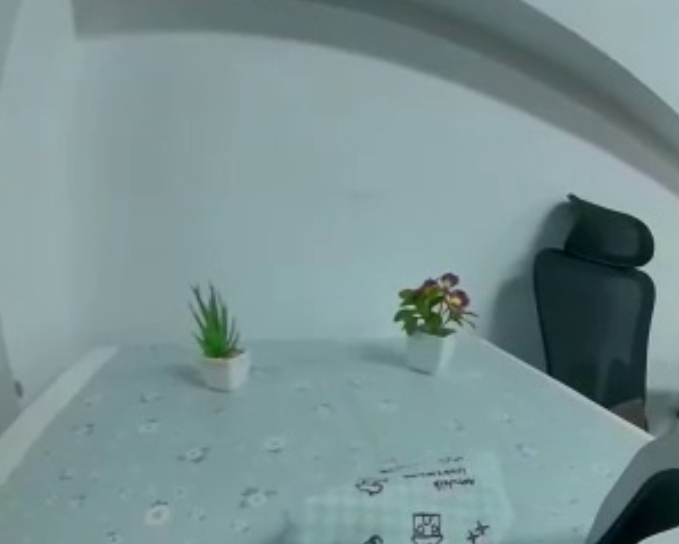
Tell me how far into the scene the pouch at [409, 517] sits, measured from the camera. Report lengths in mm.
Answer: Approx. 155 millimetres.
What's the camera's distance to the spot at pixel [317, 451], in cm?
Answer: Approx. 31.5 centimetres.
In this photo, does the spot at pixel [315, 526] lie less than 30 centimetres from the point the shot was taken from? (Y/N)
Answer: Y.
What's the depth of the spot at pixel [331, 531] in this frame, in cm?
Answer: Approx. 14.6 centimetres.
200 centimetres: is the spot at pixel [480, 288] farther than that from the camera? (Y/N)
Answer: N.
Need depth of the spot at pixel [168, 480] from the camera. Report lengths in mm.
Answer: Approx. 270 millimetres.
